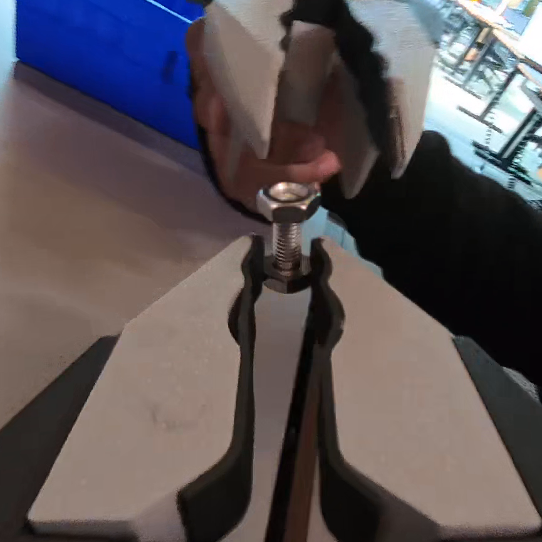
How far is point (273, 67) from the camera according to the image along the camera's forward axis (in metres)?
0.13

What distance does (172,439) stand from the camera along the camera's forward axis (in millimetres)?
74

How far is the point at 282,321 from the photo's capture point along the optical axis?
13.65 inches

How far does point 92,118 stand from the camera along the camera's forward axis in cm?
44.2

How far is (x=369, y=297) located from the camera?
104mm

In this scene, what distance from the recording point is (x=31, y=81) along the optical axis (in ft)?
1.46

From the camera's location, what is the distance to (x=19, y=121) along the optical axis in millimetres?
392

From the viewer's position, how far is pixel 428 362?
0.09 metres
